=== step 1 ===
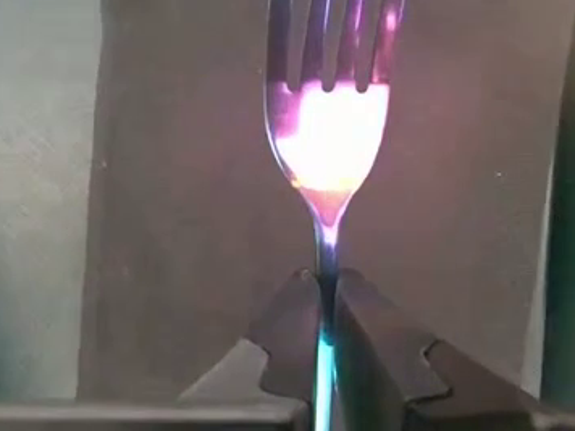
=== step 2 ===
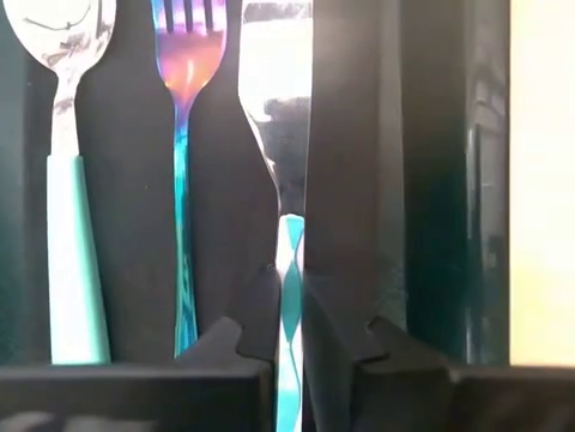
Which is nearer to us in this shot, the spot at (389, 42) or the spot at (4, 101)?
The spot at (389, 42) is closer to the camera.
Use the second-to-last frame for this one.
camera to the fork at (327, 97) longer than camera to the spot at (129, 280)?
No.
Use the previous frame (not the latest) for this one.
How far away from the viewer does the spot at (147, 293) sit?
The depth is 14.3 cm.
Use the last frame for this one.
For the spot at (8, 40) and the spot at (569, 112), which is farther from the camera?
The spot at (8, 40), by depth.
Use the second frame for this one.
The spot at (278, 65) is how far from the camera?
11.4 cm.
